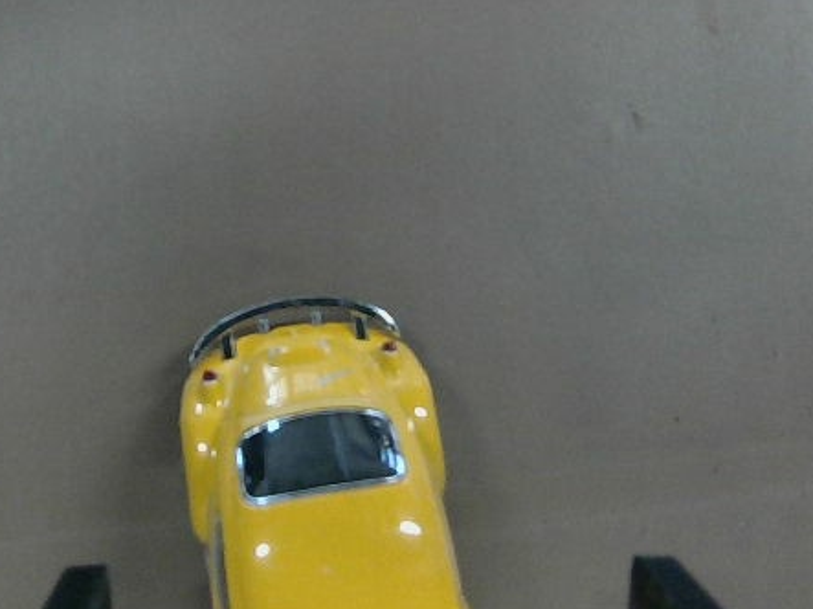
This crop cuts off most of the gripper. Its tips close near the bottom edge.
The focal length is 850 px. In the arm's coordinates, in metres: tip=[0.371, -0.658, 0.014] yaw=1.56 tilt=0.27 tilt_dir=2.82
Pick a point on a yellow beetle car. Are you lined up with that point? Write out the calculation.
Yellow beetle car: pixel (307, 413)
Where the gripper would land: (363, 582)
Gap right in the image ≈ -0.011 m
Gap up in the image ≈ 0.032 m
Image right, in the arm's axes = (cos(yaw), sin(yaw)) = (cos(1.56), sin(1.56)) = (0.011, 1.000)
Image up, in the arm's axes = (-sin(yaw), cos(yaw)) = (-1.000, 0.011)
Move = gap right · image right + gap up · image up = -0.011 · (0.011, 1.000) + 0.032 · (-1.000, 0.011) = (-0.032, -0.011) m
Goal = tip + move = (0.371, -0.658) + (-0.032, -0.011) = (0.339, -0.669) m
Distance to move = √((-0.032)² + (-0.011)²) = 0.034 m
Lined up (within 0.02 m)? 0.034 ≥ 0.02, so no
